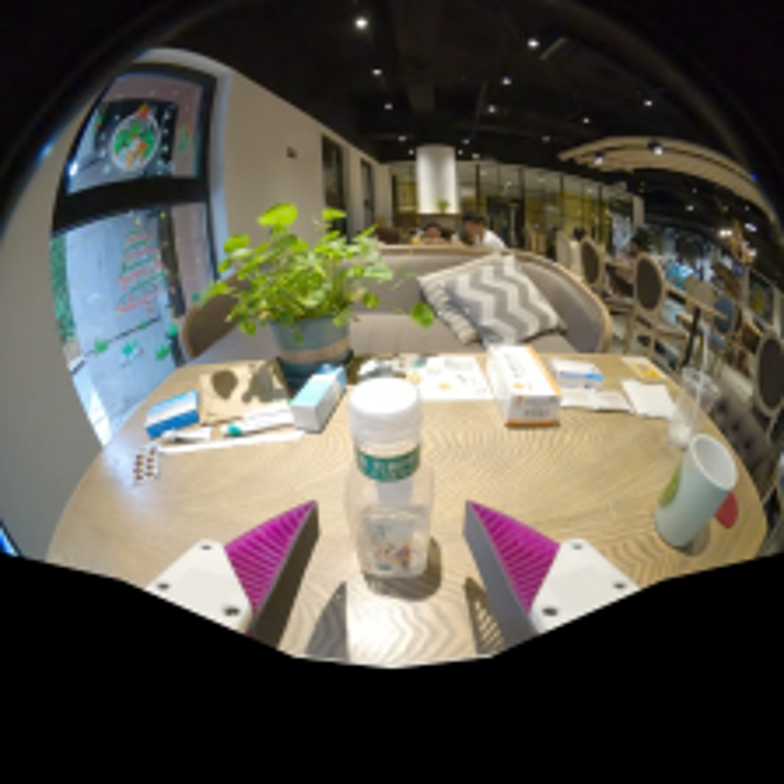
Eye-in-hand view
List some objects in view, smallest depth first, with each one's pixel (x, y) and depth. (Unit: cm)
clear plastic bottle: [390, 495], 17.5 cm
pill blister pack: [148, 463], 32.5 cm
white and orange box: [519, 379], 38.7 cm
blue box: [180, 411], 39.2 cm
blue box: [320, 393], 39.5 cm
potted green plant: [306, 295], 40.0 cm
brown paper bag: [229, 393], 43.5 cm
beige sofa: [589, 327], 101.5 cm
gray chevron pillow: [502, 302], 113.0 cm
wooden chair: [204, 323], 113.9 cm
wooden chair: [593, 257], 214.9 cm

